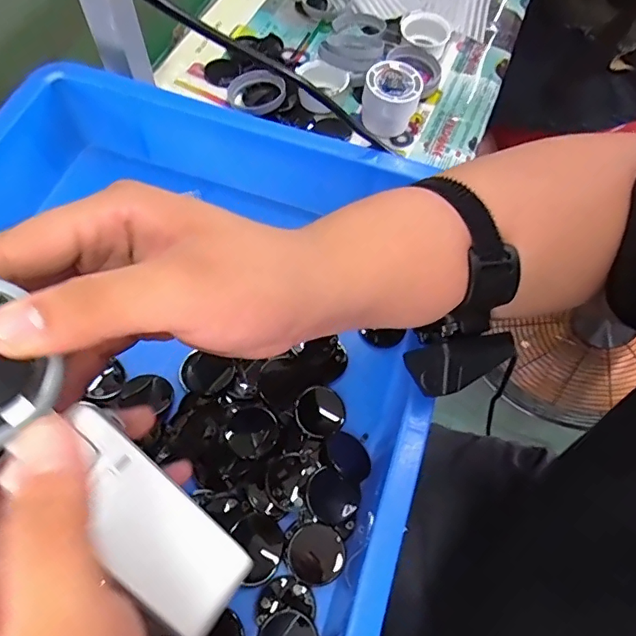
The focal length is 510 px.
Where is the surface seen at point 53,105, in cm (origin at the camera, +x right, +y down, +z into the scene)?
(-22.2, -17.8, 43.2)

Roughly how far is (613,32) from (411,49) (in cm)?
44.4

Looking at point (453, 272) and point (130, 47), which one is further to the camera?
point (130, 47)

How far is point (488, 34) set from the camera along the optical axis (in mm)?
623

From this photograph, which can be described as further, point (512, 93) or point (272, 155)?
point (512, 93)

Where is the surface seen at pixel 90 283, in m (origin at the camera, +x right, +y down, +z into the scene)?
(-0.075, -0.011, 0.170)

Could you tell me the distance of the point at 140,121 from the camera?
0.44 m

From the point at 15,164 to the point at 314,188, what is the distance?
0.25 metres

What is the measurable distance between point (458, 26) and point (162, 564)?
24.20 inches

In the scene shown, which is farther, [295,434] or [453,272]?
[295,434]

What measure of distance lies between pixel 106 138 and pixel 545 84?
2.349 ft

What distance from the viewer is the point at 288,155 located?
0.42 metres

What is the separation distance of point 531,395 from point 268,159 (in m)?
0.82

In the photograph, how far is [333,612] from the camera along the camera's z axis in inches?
12.91

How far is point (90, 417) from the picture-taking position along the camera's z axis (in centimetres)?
19.8

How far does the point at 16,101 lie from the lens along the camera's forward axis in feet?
1.36

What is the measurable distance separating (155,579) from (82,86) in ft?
1.30

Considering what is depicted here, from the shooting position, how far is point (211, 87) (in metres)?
0.54

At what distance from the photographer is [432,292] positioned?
27.2 cm

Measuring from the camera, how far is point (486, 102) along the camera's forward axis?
54.7cm

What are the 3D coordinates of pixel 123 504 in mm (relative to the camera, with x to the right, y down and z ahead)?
(-74, 71, 196)

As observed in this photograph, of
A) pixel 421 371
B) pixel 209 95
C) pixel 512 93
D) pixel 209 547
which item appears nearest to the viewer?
pixel 209 547

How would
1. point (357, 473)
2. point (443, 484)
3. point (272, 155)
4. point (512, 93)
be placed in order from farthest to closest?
point (512, 93) > point (443, 484) > point (272, 155) > point (357, 473)
